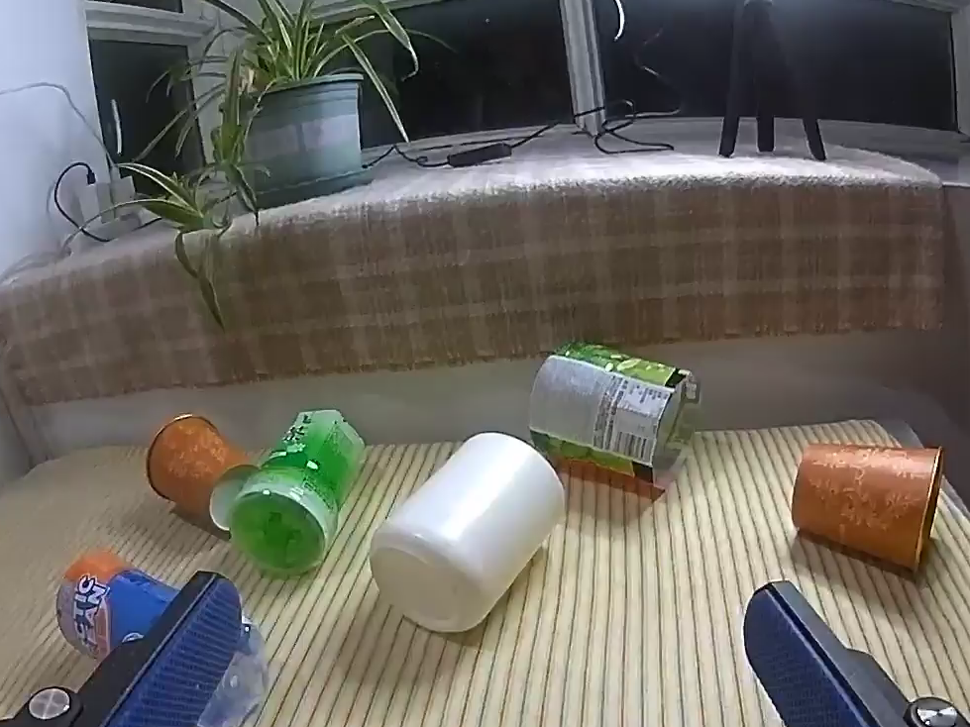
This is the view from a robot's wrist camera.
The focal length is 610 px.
Prompt: Would a 3 centimetres slot accommodate the green-labelled can @ (286, 508) widthwise?
(A) No
(B) Yes
Response: A

Prompt: depth check: the plain white cup vs the green-labelled can @ (286, 508), which is farther
(A) the green-labelled can
(B) the plain white cup
Response: A

Prompt: I'd like to know the width of the plain white cup.
(A) 10 centimetres
(B) 7 centimetres
Response: B

Prompt: how long the plain white cup is?
(A) 2 centimetres
(B) 4 centimetres
(C) 7 centimetres
(D) 11 centimetres
Response: D

